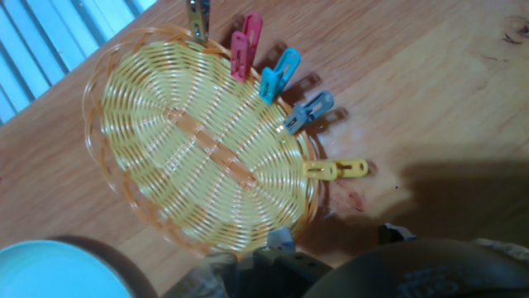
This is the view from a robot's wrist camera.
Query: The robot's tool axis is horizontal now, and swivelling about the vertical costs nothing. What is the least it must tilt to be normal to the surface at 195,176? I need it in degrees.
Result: 83°
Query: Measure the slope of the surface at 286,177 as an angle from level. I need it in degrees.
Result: 19°
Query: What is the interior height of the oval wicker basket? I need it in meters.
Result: 0.032 meters
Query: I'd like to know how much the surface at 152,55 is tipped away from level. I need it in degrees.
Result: 46°
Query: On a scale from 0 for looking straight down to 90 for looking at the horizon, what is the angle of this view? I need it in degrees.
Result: 11°
